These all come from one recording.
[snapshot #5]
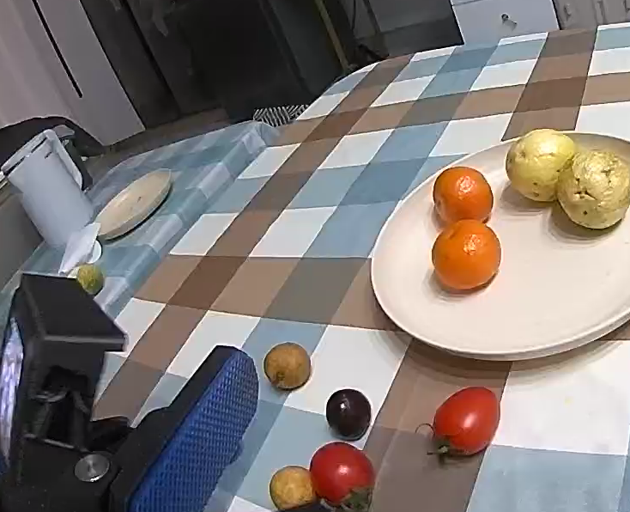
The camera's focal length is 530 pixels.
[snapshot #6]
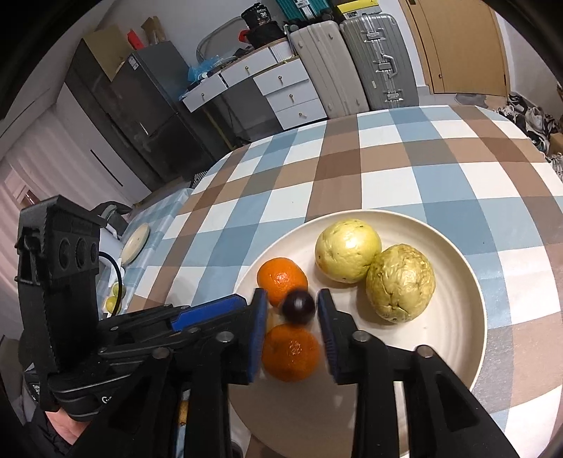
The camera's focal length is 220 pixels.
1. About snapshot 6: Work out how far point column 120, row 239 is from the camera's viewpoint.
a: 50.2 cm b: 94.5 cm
b
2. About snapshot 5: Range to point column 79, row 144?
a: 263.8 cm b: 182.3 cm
b
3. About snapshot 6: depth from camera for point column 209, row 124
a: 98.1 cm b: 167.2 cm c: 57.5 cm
b
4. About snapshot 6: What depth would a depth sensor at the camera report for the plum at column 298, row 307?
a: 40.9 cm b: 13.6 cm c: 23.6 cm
b
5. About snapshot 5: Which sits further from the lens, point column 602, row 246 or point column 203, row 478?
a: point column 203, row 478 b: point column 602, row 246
b
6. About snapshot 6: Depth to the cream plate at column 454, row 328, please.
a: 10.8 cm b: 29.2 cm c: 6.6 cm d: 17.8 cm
a
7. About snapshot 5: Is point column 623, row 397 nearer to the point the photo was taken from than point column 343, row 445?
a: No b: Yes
b
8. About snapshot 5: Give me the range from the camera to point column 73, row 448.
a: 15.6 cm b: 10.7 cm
a
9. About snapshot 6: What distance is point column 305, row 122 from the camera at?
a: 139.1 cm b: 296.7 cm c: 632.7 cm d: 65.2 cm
a
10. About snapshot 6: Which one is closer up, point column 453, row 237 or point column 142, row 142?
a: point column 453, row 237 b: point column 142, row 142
a
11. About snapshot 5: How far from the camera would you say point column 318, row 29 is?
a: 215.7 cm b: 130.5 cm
a
